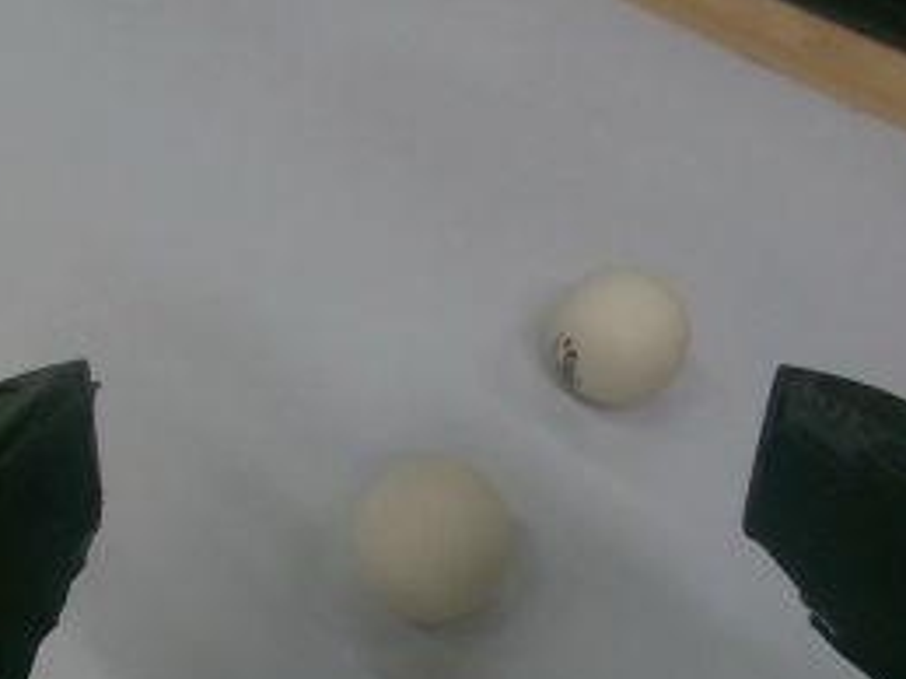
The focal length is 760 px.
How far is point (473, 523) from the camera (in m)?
0.17
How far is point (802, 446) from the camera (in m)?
0.08
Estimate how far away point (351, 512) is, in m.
0.22
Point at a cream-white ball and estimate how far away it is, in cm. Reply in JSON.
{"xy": [620, 323], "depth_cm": 21.2}
